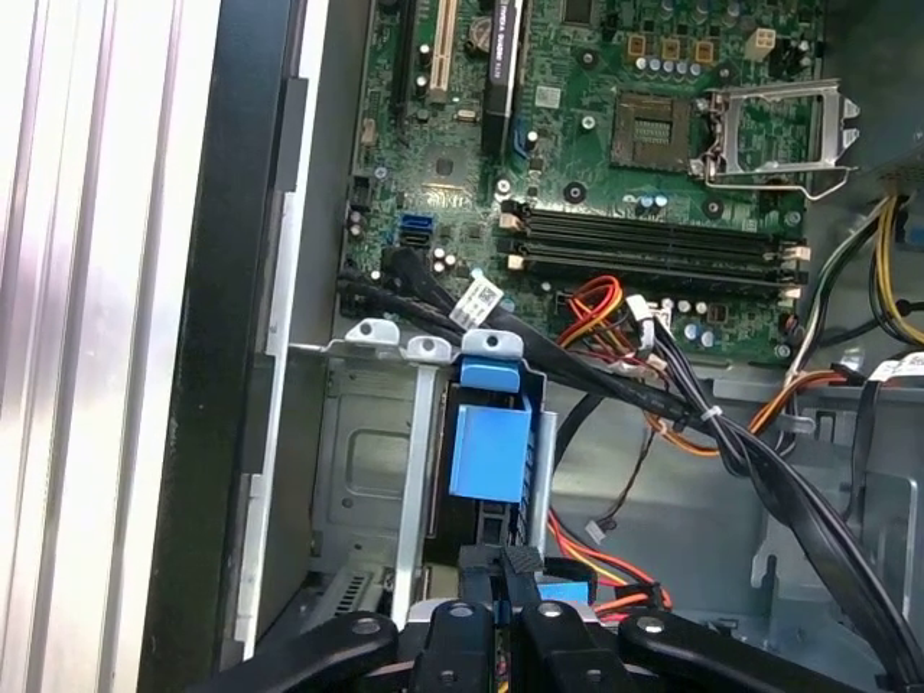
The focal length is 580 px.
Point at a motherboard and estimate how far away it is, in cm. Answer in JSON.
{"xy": [540, 137], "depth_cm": 30.9}
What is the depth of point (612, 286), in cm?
24.4
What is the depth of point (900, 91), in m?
0.26
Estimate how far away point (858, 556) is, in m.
0.20
